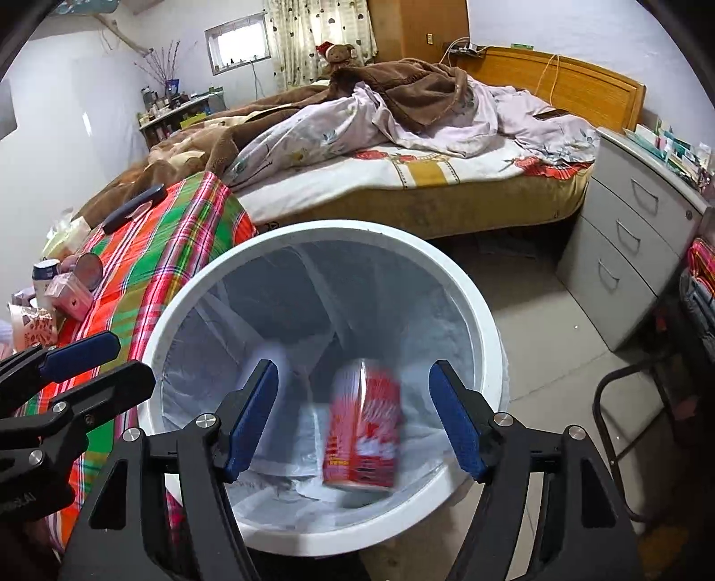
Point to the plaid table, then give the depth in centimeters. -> (179, 224), 31 centimeters
